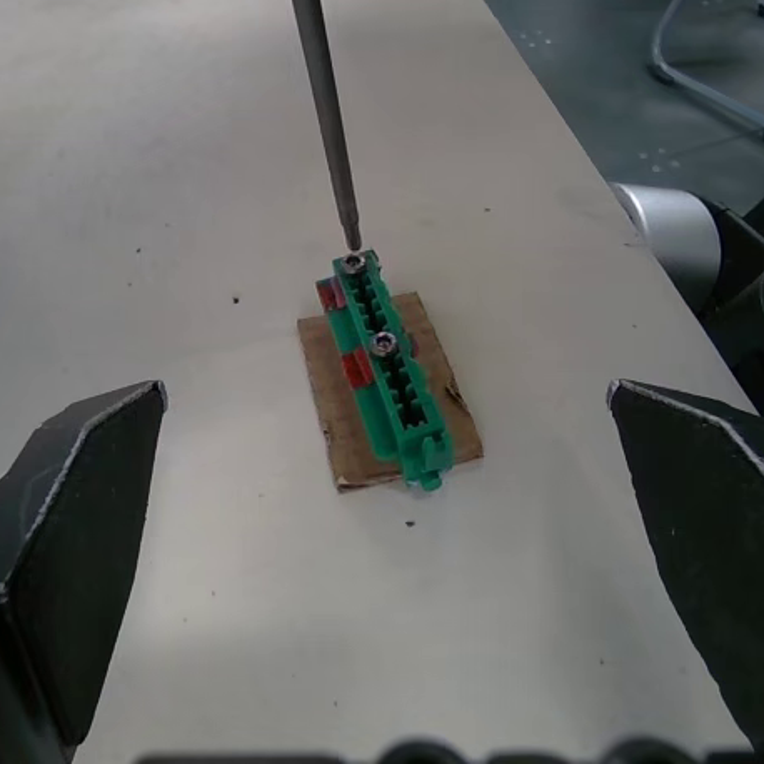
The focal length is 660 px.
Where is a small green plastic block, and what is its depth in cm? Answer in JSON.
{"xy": [402, 421], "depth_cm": 11.6}
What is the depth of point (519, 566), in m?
0.112
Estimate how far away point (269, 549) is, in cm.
11.7
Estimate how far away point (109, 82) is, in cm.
20.0
